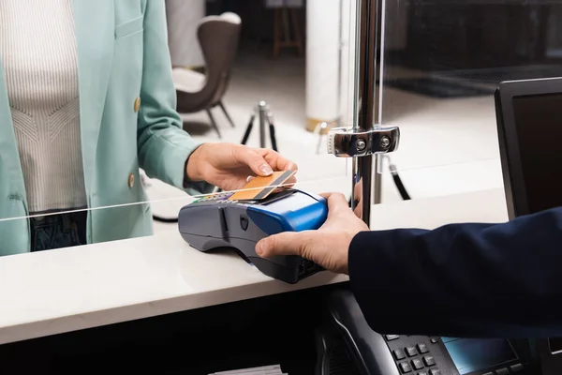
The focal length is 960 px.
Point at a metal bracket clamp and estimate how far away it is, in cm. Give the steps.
Position in the image: (362, 142)
Endpoints: (328, 143), (399, 139)
Apparent span = sqrt((399 - 328)**2 + (143 - 139)**2) = 71 px
Physical span ~ 8.4 cm
Depth = focal length * physical span / apparent span = 960 * 8.4 / 71 = 113.6 cm
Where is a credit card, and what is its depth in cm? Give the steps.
Position in the image: (262, 187)
Endpoints: (229, 200), (295, 172)
Apparent span = sqrt((295 - 229)**2 + (200 - 172)**2) = 72 px
Physical span ~ 8.3 cm
Depth = focal length * physical span / apparent span = 960 * 8.3 / 72 = 110.7 cm
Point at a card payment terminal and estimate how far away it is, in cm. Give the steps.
Position in the image: (253, 228)
Endpoints: (178, 220), (317, 228)
Apparent span = sqrt((317 - 178)**2 + (228 - 220)**2) = 139 px
Physical span ~ 15.8 cm
Depth = focal length * physical span / apparent span = 960 * 15.8 / 139 = 109.1 cm
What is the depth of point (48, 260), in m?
1.143
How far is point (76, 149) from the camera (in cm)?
114.7
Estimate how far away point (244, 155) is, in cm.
113.9
